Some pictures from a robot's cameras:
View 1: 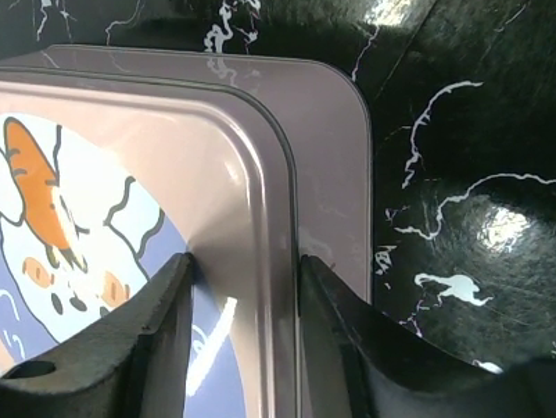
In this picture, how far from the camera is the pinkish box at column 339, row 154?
About 6.2 inches.
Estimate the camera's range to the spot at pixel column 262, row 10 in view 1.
About 6.9 inches.
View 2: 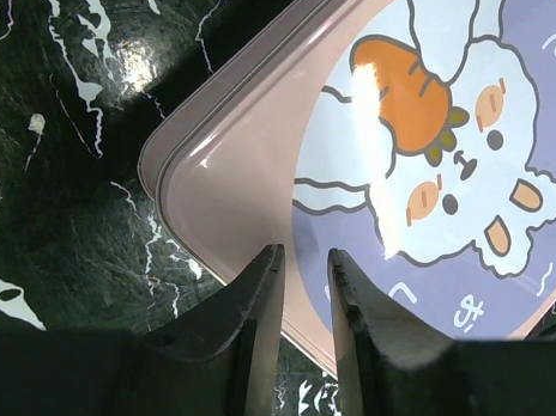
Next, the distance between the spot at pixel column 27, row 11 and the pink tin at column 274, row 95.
About 3.5 inches.
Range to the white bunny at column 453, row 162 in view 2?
About 6.9 inches.
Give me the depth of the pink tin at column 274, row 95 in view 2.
About 5.5 inches.
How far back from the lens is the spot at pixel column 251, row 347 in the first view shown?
About 5.6 inches.
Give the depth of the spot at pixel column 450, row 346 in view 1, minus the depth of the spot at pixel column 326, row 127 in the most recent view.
1.4 inches.
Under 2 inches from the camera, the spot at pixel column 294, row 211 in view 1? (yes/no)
No.
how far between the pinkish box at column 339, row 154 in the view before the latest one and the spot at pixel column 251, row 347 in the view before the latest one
About 2.3 inches.
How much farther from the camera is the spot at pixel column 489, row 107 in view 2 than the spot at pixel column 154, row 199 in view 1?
1.1 inches.
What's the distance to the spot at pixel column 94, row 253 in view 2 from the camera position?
About 7.5 inches.
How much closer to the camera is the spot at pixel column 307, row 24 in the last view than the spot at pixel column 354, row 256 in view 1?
1.3 inches.
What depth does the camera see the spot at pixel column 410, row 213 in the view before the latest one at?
About 6.8 inches.
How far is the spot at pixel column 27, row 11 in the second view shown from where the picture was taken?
About 6.2 inches.
